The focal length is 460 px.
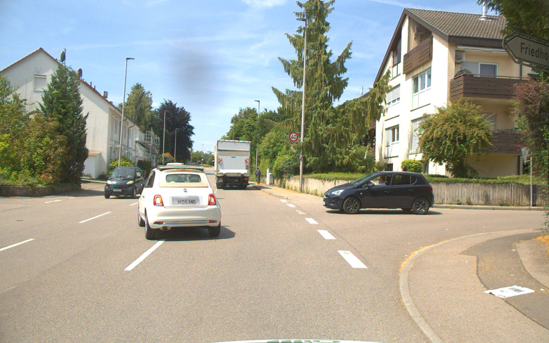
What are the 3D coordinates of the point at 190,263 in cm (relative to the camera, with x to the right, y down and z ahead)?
(-144, 147, 746)

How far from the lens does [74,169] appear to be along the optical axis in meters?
27.0

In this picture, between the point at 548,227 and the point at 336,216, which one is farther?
the point at 336,216

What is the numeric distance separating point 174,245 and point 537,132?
7354mm

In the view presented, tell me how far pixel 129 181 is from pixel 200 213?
14972 mm

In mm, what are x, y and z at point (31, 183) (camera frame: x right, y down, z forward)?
(-11700, 655, 21868)

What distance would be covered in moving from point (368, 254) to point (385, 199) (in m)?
8.29

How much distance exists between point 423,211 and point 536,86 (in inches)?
339

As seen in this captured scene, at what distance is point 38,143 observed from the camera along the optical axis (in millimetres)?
23954

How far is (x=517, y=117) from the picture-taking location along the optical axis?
33.9 ft

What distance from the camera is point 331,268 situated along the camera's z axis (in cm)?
726

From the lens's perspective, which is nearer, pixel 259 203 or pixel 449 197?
pixel 449 197

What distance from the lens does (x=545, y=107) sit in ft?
26.9

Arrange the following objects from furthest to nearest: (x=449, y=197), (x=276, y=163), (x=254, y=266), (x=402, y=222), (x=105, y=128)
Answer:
(x=105, y=128), (x=276, y=163), (x=449, y=197), (x=402, y=222), (x=254, y=266)

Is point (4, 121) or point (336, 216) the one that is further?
point (4, 121)

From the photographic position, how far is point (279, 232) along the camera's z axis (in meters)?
11.1

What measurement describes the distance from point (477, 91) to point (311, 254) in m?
19.3

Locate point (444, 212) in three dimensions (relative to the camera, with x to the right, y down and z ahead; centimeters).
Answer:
(628, 160, 1756)

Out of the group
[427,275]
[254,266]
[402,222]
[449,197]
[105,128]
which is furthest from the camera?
[105,128]

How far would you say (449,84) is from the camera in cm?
2561

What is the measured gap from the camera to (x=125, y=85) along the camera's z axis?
37.2 m

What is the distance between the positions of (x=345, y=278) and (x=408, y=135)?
84.1ft

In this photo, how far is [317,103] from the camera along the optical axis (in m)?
31.6
